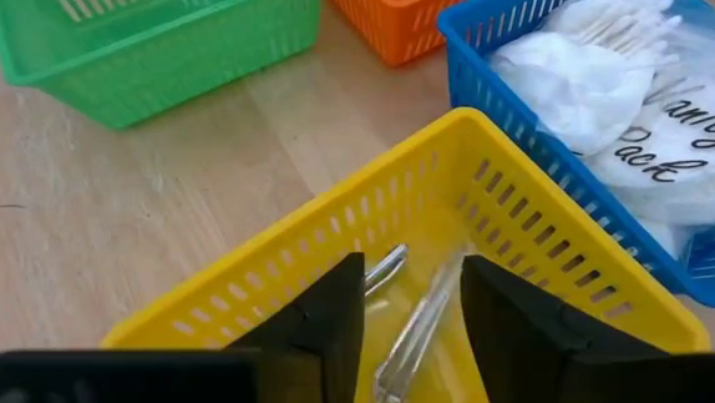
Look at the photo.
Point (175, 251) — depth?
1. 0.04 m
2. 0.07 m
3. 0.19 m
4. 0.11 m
3.
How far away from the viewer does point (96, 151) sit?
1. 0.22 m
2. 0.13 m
1.
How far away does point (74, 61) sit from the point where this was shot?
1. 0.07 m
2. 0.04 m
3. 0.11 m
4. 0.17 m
4.
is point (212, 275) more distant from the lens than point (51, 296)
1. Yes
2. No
2.
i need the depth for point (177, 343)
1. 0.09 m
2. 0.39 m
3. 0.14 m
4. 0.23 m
3.
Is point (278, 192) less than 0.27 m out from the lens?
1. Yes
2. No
1.
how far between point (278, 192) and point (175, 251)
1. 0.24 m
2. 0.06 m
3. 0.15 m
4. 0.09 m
2.
